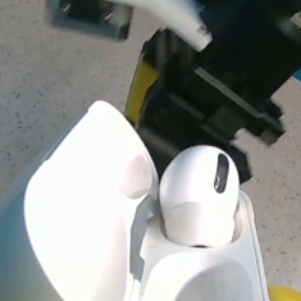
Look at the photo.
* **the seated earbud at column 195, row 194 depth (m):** 0.084
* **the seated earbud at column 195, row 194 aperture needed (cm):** 1.4
